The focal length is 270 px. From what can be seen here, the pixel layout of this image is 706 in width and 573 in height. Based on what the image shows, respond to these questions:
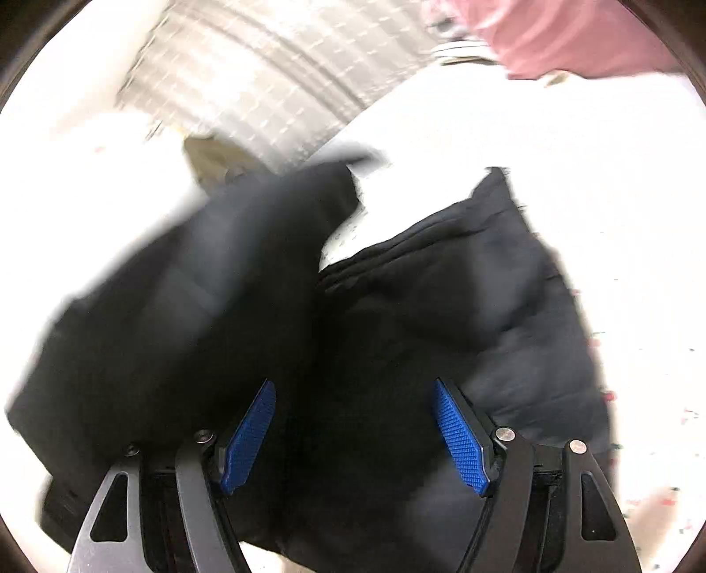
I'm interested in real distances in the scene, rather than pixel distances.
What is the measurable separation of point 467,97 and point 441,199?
0.34 m

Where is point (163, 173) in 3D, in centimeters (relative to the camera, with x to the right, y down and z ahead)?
(-165.0, -117.1, 170.9)

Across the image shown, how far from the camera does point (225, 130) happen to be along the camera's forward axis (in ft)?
5.87

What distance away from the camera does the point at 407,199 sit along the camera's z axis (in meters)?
0.33

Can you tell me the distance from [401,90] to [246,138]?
1626 millimetres

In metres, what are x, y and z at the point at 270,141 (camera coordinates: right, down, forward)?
(-0.703, -1.418, 1.903)

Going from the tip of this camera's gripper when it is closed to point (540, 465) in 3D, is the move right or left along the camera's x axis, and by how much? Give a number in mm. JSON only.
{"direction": "right", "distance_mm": 57}

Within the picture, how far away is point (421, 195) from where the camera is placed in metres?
0.31

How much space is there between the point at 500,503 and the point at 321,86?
2327mm

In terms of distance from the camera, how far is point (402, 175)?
379mm

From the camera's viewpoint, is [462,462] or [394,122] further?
[394,122]

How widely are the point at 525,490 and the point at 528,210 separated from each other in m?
0.21

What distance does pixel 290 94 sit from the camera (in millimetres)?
1593

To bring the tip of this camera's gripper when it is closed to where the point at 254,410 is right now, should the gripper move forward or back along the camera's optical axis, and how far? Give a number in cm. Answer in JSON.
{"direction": "back", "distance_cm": 4.0}

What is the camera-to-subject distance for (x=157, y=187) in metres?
1.64

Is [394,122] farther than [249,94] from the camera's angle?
No

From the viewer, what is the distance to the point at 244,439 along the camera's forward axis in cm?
7.7

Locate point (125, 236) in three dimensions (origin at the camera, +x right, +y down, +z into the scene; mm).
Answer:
(-1624, -519, 1375)

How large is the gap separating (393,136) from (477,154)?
0.34m

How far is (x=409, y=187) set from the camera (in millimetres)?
343

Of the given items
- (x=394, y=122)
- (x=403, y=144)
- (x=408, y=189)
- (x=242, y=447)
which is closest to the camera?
(x=242, y=447)

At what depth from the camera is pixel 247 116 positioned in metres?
1.71

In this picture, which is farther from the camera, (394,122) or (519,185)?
(394,122)

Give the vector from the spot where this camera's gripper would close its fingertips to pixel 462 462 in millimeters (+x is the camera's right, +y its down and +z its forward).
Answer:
(36, 16, -53)

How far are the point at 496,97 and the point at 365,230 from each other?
0.34m

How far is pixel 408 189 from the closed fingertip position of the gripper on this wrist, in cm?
30.1

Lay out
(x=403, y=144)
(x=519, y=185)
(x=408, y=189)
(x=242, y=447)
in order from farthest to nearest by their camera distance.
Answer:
(x=403, y=144) → (x=408, y=189) → (x=519, y=185) → (x=242, y=447)
